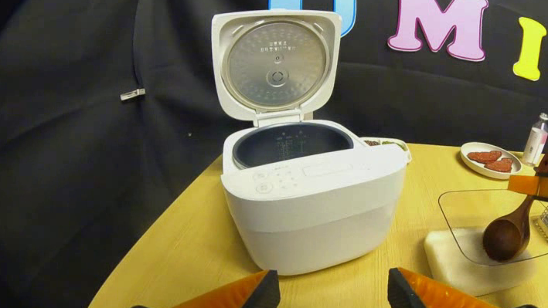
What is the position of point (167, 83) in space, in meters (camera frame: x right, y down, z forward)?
(-0.410, -0.292, 0.832)

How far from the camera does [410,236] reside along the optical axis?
0.350m

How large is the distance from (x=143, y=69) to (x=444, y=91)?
1.062m

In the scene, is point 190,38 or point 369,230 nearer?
point 369,230

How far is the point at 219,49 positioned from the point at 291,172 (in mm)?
295

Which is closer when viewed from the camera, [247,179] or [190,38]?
[247,179]

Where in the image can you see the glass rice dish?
(452, 207)

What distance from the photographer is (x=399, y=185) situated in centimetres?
26.0

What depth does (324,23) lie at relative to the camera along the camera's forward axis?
392 millimetres

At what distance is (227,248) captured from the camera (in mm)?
382

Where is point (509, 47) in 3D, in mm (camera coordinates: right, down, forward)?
(756, -442, 467)

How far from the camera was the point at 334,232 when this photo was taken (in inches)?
10.53

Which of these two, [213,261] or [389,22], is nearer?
[213,261]

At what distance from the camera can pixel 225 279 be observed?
0.322 meters

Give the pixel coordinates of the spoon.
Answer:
[508,236]

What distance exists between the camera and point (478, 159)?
1.703ft

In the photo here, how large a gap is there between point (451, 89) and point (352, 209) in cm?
68.1

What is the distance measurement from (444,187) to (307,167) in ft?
1.337

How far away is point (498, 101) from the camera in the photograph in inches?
22.26

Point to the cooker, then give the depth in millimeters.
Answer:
[314, 195], 236 millimeters
